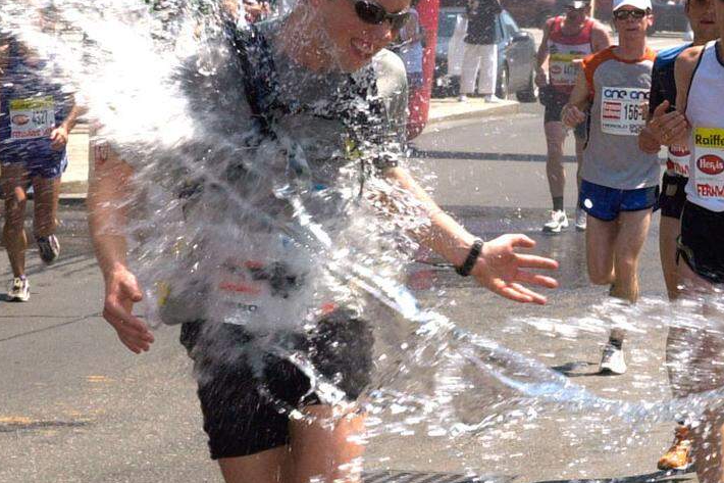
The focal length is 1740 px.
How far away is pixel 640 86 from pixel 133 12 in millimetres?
4239

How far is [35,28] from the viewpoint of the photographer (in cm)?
777

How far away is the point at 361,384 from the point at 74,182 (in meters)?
12.3

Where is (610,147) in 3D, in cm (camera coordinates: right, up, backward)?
(128, 48, -904)

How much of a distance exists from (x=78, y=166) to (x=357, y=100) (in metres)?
13.3

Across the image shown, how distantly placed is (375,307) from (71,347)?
5.31m

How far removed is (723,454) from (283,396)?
2.38m

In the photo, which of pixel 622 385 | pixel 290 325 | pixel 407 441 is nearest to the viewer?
pixel 290 325

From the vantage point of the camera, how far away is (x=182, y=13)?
5349mm

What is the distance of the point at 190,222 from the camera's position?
3.92 metres

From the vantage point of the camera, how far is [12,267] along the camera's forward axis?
10362 mm

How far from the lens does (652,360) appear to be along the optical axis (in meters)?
9.22

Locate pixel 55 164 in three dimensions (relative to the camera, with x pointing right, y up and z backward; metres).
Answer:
(-1.87, 0.47, -10.54)

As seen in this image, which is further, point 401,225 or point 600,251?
point 600,251

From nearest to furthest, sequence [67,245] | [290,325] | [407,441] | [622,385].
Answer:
[290,325] < [407,441] < [622,385] < [67,245]

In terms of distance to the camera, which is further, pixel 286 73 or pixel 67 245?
pixel 67 245

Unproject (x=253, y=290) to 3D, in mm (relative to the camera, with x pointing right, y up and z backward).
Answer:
(-238, -107, -3798)

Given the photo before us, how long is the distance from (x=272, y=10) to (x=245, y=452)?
1.08 metres

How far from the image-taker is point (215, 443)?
3.83 meters

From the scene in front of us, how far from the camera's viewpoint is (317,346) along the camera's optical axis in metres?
3.76

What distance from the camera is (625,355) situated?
9.28m

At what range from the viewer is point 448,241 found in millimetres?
3995

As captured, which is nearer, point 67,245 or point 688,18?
point 688,18
